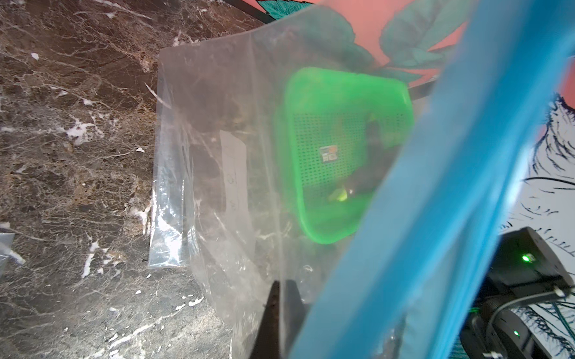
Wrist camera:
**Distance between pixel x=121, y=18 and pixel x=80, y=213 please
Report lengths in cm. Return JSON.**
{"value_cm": 24.0}

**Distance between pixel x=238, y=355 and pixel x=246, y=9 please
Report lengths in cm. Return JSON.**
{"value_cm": 55.8}

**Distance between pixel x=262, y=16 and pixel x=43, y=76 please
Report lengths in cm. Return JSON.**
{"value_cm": 33.7}

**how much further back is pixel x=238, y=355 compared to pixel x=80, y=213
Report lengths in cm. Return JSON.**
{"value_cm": 11.3}

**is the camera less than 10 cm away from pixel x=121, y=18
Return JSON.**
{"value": false}

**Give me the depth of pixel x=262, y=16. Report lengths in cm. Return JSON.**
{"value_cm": 40.3}

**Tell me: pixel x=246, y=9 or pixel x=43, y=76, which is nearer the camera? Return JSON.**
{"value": "pixel x=43, y=76"}

